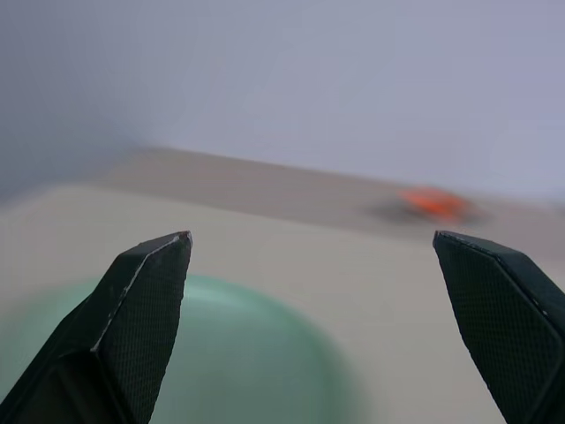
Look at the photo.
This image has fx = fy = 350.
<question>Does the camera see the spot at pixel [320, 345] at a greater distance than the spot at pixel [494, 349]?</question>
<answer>yes</answer>
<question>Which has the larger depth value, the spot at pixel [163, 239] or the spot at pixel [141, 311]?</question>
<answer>spot at pixel [163, 239]</answer>
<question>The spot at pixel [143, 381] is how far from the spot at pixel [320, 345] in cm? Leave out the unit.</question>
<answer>17.0</answer>
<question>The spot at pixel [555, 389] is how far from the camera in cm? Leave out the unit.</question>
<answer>5.8</answer>
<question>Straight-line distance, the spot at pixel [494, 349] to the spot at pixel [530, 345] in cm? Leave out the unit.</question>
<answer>1.1</answer>
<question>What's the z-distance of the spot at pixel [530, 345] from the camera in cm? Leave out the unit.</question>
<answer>6.3</answer>
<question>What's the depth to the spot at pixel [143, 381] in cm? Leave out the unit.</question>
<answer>6.8</answer>
